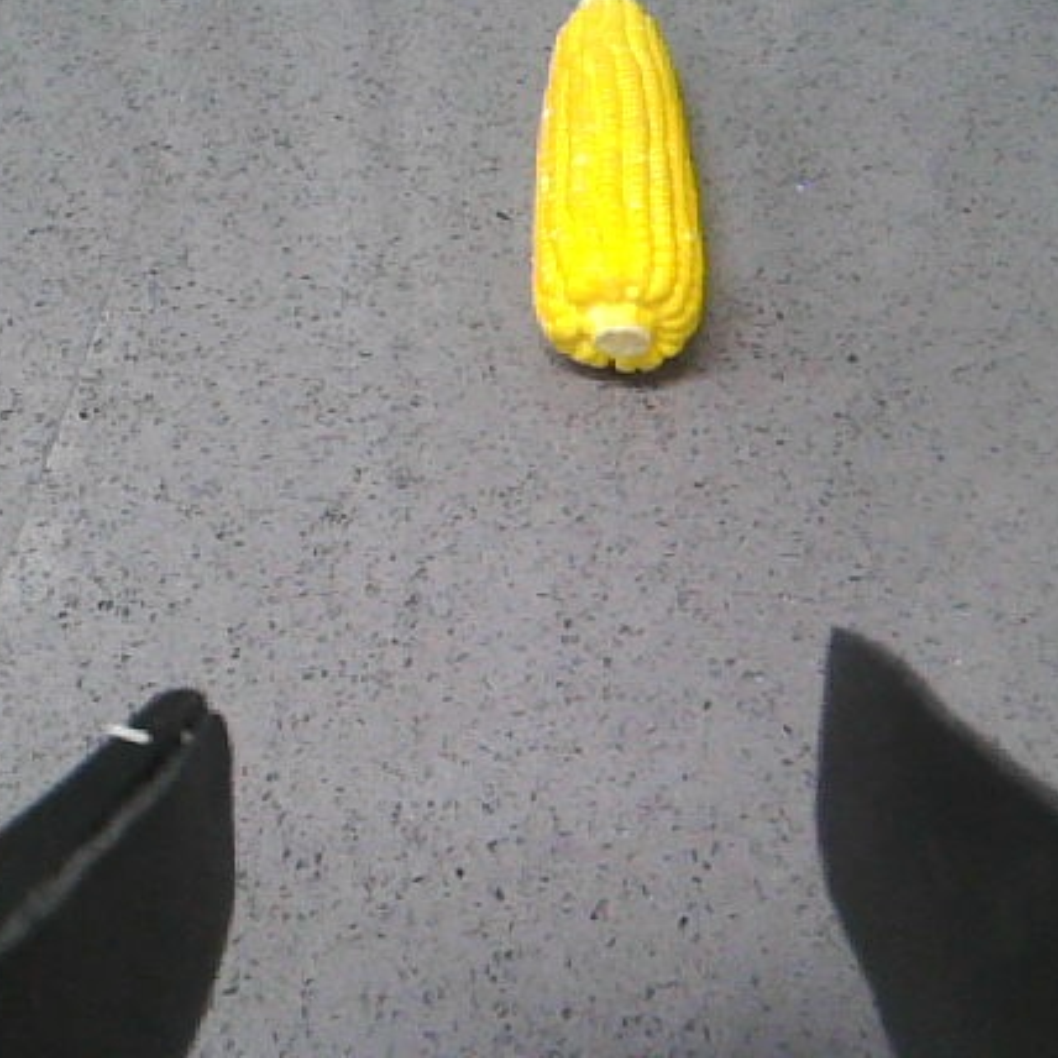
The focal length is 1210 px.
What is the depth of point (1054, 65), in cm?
48.2
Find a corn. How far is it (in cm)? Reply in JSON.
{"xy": [619, 243], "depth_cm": 35.0}
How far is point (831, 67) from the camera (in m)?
0.476
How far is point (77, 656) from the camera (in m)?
0.310
